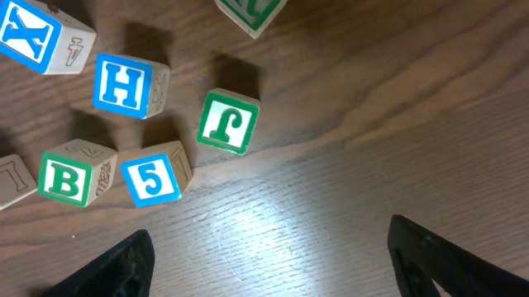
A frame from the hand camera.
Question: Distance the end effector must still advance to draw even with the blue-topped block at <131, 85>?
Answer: approx. 73 mm

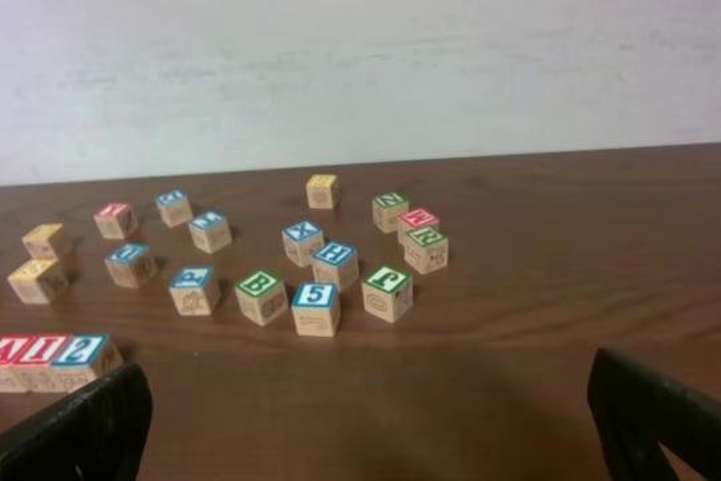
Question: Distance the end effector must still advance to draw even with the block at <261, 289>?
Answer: approx. 227 mm

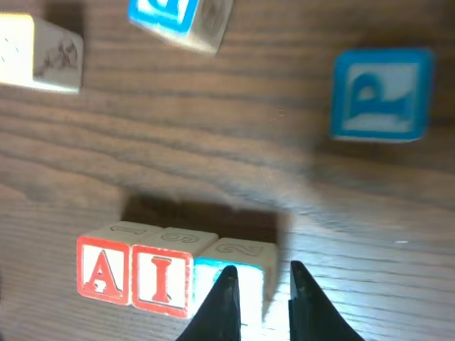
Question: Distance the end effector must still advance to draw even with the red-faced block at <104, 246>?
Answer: approx. 45 mm

